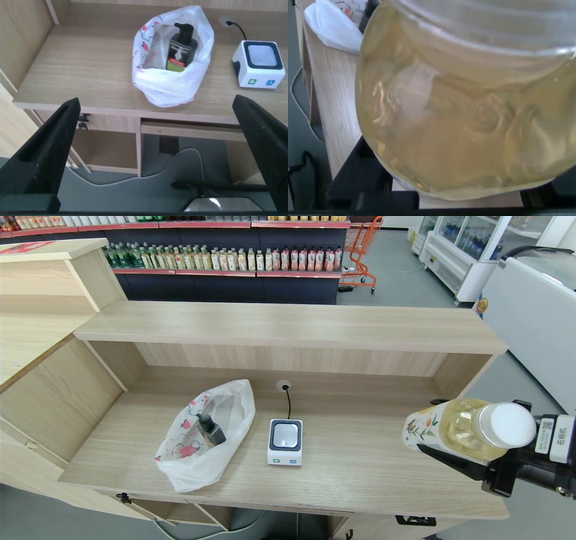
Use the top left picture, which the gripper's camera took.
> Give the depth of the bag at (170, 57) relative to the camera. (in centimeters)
51.0 cm
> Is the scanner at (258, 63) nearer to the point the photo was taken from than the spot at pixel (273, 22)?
yes
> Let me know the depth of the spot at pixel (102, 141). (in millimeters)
1060 mm
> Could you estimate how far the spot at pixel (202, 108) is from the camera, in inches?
19.1 in
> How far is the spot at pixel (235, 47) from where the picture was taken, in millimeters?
619 mm
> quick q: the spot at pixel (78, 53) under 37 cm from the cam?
no
